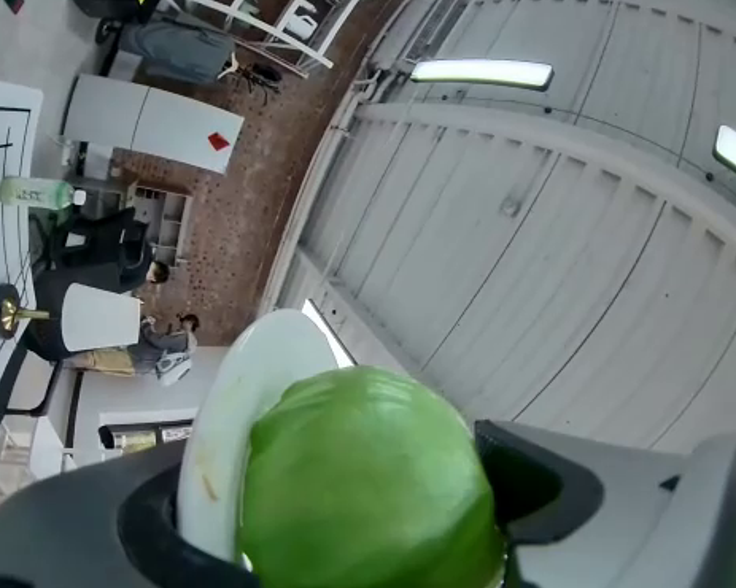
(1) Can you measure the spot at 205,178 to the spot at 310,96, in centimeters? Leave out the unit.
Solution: 149.4
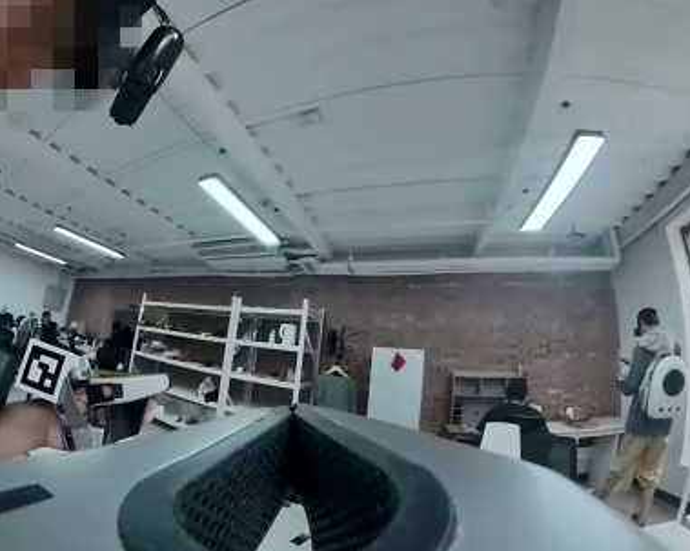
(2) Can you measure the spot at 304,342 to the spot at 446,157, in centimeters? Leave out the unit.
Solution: 244.1
